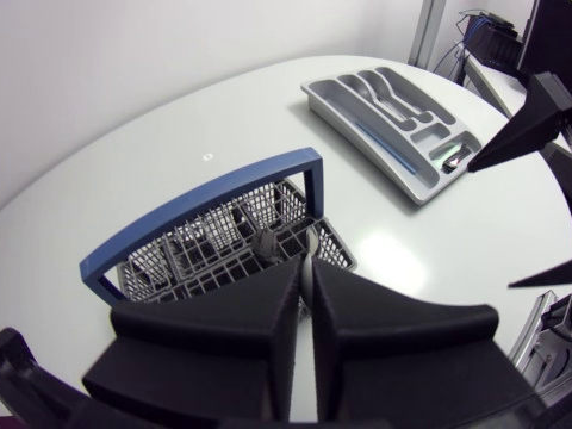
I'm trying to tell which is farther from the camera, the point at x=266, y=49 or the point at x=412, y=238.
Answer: The point at x=266, y=49.
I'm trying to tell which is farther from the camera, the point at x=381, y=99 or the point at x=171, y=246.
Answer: The point at x=381, y=99.
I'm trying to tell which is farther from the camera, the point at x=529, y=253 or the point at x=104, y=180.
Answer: The point at x=104, y=180.
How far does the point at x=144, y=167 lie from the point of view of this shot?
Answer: 489 mm.
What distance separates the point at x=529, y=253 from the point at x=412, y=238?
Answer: 269 mm.
